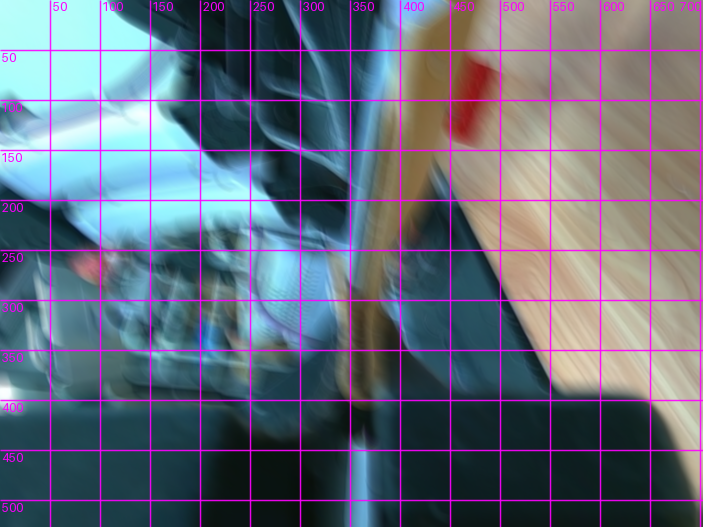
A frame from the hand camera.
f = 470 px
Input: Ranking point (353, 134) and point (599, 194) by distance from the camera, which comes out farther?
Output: Point (599, 194) is further away.
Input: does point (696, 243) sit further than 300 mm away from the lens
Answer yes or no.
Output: No
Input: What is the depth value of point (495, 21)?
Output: Its depth is about 395 mm.
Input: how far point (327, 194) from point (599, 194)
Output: Estimated: 225 mm.
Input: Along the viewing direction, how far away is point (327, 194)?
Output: Approximately 407 mm.
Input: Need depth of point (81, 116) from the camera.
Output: 378 mm from the camera.
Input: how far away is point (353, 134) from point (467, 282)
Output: Best guess: 216 mm.
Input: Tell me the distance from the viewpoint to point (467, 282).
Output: Close to 362 mm.
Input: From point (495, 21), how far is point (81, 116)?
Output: They're about 347 mm apart.
